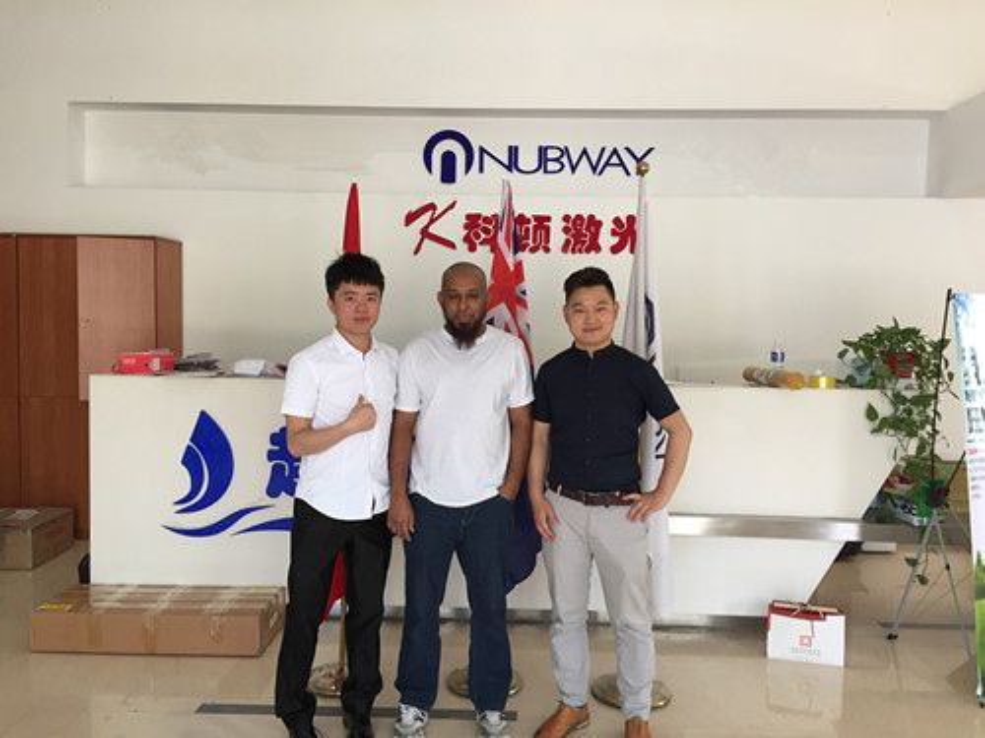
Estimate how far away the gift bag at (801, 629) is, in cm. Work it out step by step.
Opposite edges: (766, 633), (845, 633)
Real size ≈ 36.3 cm
Size in pixels = 845 − 766 = 79 px
Focal length ≈ 820 px
Depth = focal length × real size ÷ size in pixels = 820 × 36.3 ÷ 79 = 376.8 cm
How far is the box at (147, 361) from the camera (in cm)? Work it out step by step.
Opposite edges: (113, 367), (173, 361)
Real size ≈ 31.3 cm
Size in pixels = √((173 − 113)² + (367 − 361)²) = 60 px
Depth = focal length × real size ÷ size in pixels = 820 × 31.3 ÷ 60 = 427.8 cm
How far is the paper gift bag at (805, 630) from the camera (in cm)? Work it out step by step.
Opposite edges: (766, 634), (845, 634)
Real size ≈ 36.4 cm
Size in pixels = 845 − 766 = 79 px
Depth = focal length × real size ÷ size in pixels = 820 × 36.4 ÷ 79 = 377.8 cm
